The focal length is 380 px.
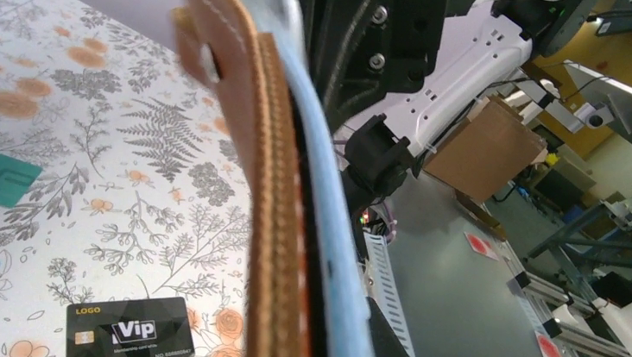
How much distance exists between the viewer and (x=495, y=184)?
0.955m

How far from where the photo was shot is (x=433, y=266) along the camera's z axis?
611 millimetres

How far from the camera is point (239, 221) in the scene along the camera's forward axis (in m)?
0.440

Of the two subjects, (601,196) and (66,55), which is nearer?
(66,55)

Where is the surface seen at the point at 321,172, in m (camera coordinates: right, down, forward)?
(0.001, -0.001, 0.072)

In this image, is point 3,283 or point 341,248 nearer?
point 341,248

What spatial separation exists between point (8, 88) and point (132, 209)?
18.1cm

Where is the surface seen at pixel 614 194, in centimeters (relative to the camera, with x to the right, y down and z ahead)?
(379.9, 20.1, 451.9)

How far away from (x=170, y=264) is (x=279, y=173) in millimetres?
316

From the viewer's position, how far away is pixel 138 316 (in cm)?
29.8

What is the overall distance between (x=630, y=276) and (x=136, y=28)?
161.93 inches

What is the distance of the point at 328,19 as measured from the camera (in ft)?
0.430

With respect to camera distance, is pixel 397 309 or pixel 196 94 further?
pixel 196 94

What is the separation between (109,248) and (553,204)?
574.0 cm

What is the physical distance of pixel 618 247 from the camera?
120.69 inches

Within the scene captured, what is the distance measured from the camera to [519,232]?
353.3 cm

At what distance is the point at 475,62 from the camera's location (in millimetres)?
446

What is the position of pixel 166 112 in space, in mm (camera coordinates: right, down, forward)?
(-199, -88, 510)

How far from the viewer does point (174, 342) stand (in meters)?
0.298

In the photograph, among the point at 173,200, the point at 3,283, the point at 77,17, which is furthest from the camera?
the point at 77,17

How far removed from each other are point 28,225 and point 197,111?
29.0 centimetres

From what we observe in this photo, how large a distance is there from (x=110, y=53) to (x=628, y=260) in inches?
156.17

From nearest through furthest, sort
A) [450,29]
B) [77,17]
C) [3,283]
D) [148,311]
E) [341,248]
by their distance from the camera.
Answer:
1. [341,248]
2. [3,283]
3. [148,311]
4. [450,29]
5. [77,17]
